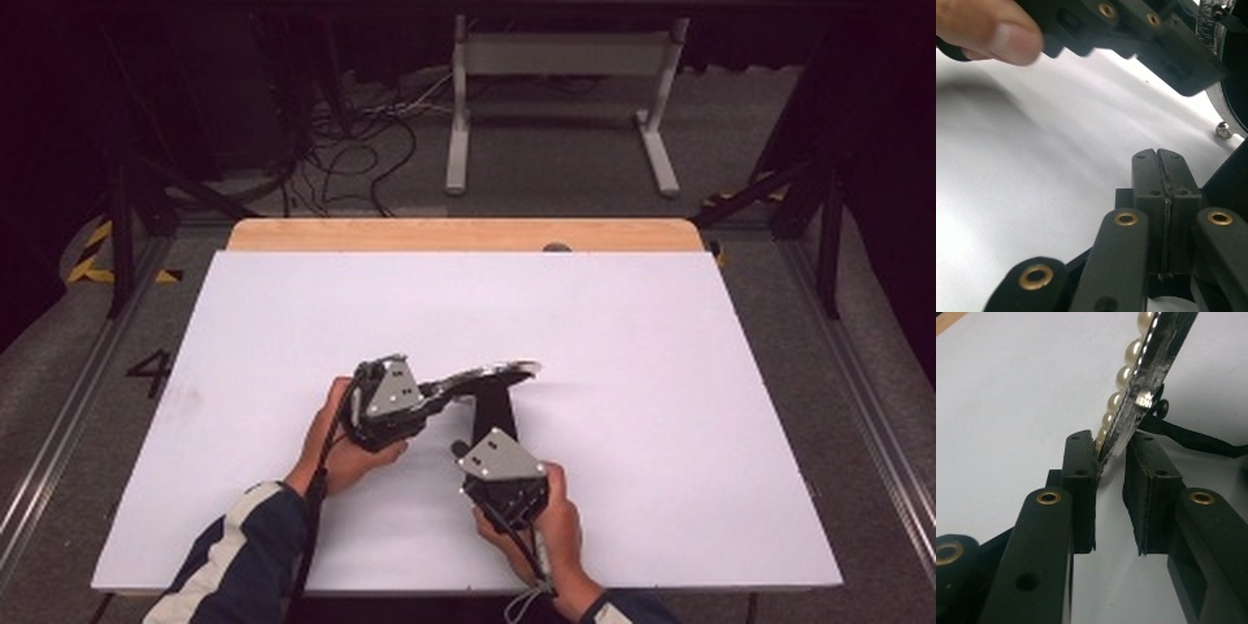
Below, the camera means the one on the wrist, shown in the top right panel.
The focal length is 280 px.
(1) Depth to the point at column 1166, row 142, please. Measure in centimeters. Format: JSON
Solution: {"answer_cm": 17.6}
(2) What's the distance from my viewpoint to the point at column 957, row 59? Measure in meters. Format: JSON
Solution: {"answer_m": 0.174}
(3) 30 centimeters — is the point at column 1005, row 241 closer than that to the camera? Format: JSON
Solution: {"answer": true}
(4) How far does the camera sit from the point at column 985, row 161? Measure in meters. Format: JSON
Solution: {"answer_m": 0.157}
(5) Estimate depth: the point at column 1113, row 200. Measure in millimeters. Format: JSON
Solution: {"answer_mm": 146}
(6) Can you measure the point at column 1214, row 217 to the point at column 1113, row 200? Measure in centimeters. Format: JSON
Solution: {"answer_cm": 8.5}
